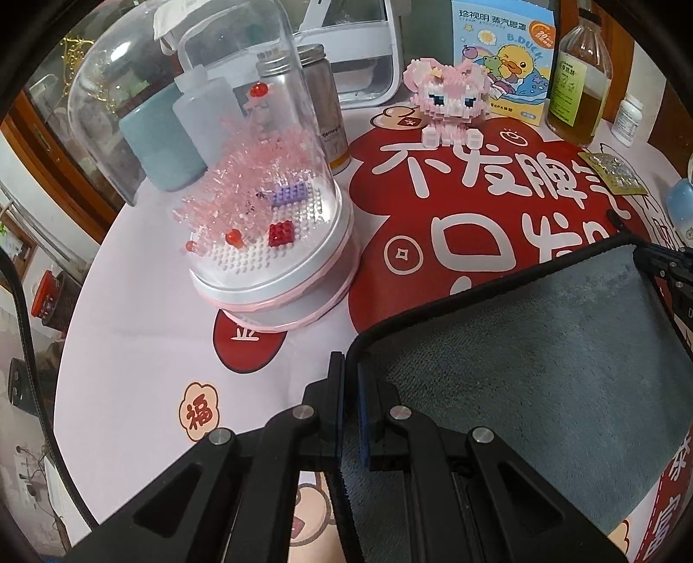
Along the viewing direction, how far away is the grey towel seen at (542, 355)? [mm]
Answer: About 110 millimetres.
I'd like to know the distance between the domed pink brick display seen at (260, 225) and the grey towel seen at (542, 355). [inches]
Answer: About 6.3 inches.
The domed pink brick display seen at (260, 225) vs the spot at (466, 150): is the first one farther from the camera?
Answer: No.
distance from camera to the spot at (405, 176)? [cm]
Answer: About 20.0 centimetres.
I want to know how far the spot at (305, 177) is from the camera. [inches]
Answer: About 5.2 inches.
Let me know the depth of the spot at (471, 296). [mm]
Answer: About 129 millimetres.
